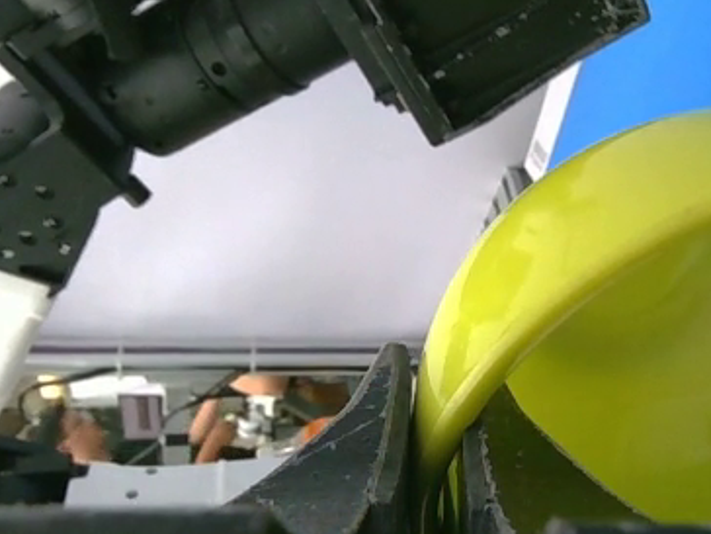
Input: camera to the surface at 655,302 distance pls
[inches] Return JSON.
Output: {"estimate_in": 6.3}
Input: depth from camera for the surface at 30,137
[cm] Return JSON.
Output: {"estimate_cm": 31.3}
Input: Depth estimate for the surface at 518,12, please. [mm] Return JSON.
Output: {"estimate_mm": 248}
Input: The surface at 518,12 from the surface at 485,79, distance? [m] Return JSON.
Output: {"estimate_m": 0.025}
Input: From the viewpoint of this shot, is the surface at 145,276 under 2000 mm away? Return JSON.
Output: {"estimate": true}
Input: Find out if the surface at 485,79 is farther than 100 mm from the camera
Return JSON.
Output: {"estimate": true}
